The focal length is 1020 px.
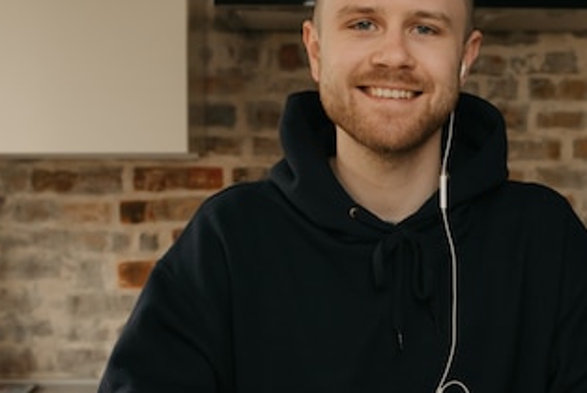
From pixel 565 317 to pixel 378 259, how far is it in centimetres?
30

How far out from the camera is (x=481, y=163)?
5.24ft

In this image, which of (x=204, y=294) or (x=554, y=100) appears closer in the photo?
(x=204, y=294)

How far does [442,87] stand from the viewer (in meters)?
1.49

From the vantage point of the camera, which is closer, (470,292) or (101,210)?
(470,292)

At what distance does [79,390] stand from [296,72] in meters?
1.07

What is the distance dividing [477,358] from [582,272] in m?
0.21

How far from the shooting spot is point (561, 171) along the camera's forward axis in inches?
113

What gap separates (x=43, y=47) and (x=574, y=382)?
1.58 metres

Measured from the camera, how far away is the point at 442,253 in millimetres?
1557

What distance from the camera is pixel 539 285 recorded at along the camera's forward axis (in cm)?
154

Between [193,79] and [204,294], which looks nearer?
[204,294]

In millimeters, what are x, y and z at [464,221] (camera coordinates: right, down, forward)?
(269, 39, 1590)

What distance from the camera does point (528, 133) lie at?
2872 mm

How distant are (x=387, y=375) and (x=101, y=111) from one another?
49.9 inches

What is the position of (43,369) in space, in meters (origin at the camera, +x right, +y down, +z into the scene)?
(-0.71, 0.49, 2.96)

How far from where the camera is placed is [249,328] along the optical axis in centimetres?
152

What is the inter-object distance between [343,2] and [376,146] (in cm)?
22

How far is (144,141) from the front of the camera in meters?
2.51

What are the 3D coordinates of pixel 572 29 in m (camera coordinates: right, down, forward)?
(0.77, -0.46, 2.78)

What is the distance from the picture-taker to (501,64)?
113 inches
